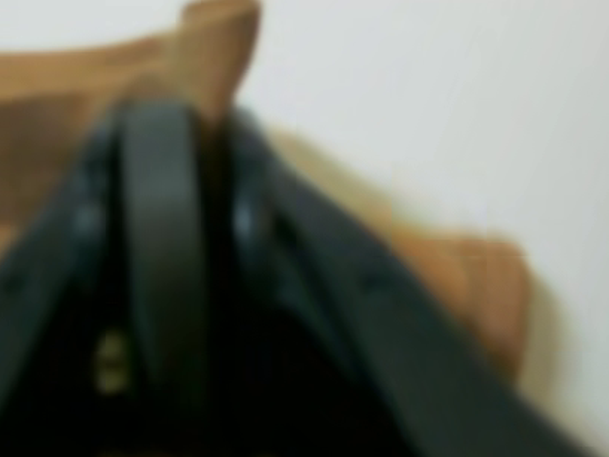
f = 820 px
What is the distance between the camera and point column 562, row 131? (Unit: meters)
Estimated at 0.162 meters.

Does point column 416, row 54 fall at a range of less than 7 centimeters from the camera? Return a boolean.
False

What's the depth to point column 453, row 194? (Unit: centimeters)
It's 15.9 centimeters away.

